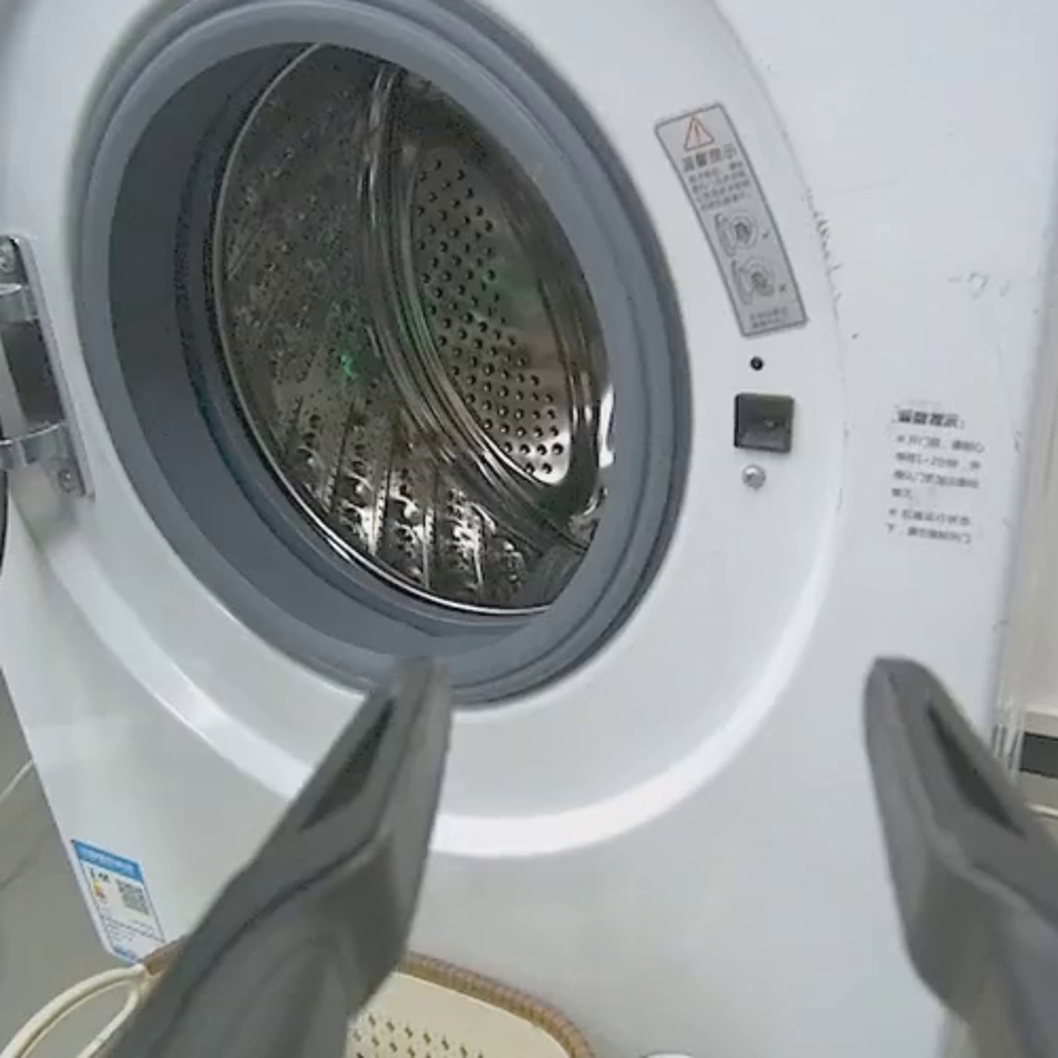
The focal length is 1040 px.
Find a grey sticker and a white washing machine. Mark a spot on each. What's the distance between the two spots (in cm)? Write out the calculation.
Grey sticker: at (695, 138), depth: about 36.4 cm
White washing machine: at (659, 307), depth: about 39.6 cm
Difference in the image plane: about 5.1 cm
Depth difference = 39.6 - 36.4 = 3.2 cm
Straight-line distance = sqrt(difference in the image plane^2 + depth difference^2) = sqrt(5.1^2 + 3.2^2) = 6.0 cm
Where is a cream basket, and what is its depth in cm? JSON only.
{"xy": [460, 1044], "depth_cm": 59.9}
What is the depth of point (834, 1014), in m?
0.489
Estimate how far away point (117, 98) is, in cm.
46.5
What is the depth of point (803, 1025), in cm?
50.2
